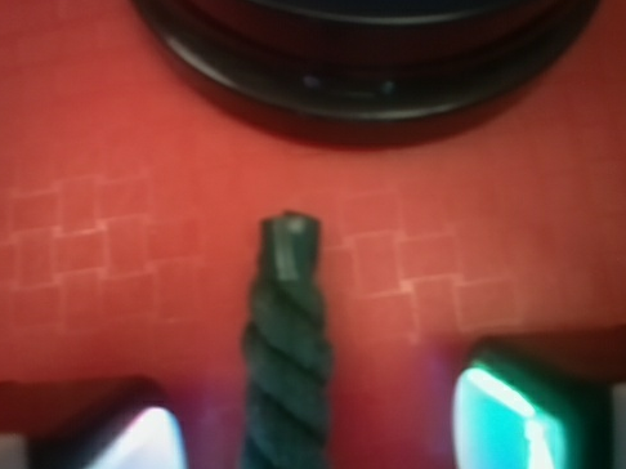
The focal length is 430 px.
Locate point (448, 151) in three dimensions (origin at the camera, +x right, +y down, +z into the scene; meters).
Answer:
(0.025, -0.015, 0.077)

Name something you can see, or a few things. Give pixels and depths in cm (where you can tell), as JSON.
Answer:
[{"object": "purple button", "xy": [365, 14], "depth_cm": 5.7}, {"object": "rope", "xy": [289, 374]}]

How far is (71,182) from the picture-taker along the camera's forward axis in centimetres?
7.8

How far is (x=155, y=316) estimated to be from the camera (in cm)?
7.3

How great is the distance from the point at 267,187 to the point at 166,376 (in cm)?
3.7

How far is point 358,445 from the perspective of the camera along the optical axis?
6.7 cm

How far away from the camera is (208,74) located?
0.234ft

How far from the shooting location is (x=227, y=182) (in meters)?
0.077

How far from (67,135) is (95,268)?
26 mm

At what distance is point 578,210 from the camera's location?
0.242 feet

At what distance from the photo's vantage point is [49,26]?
8.4cm

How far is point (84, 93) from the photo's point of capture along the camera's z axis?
8.1cm

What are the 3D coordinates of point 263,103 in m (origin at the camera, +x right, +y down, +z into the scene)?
(-0.008, -0.022, 0.071)

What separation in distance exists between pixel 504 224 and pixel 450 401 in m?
0.032
